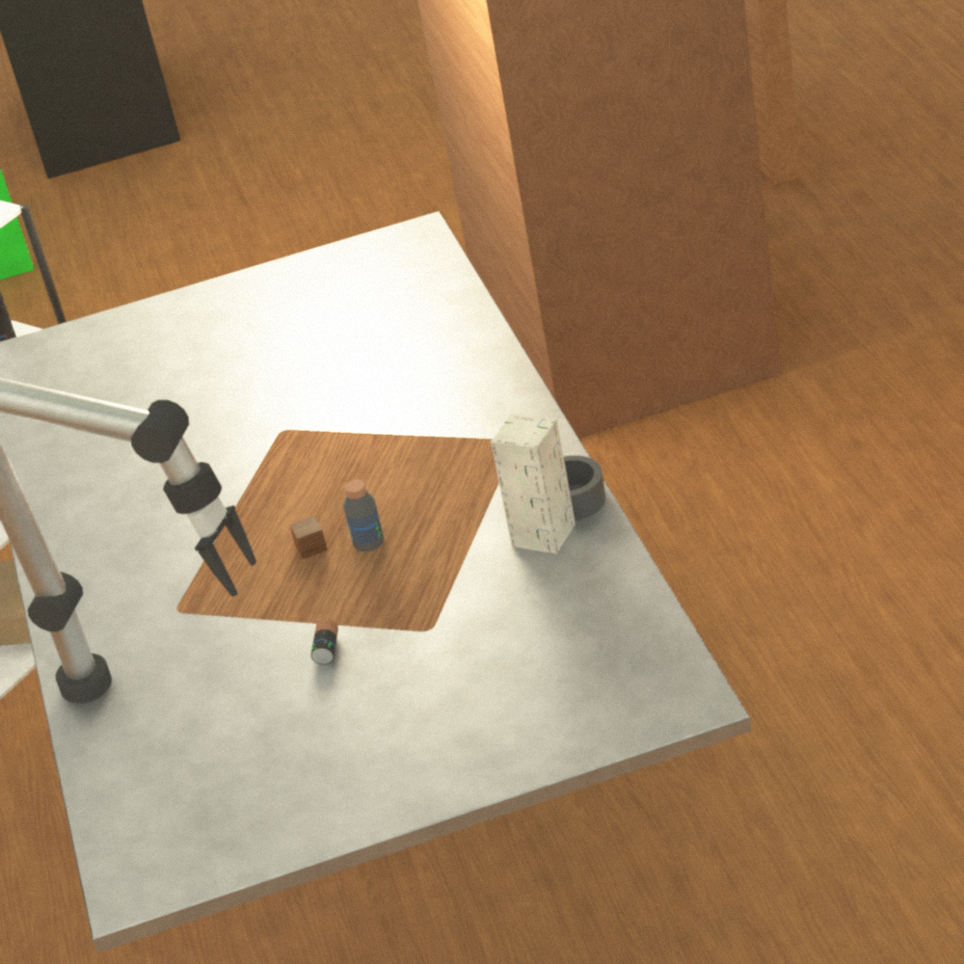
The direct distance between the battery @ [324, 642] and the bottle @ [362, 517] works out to 0.24 m.
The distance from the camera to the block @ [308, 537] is 3.29 m.
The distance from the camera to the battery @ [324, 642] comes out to 3.09 m.
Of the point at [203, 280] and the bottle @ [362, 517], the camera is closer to the bottle @ [362, 517].
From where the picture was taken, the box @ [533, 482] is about 3.14 m away.
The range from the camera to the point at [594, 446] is 4.54 m.
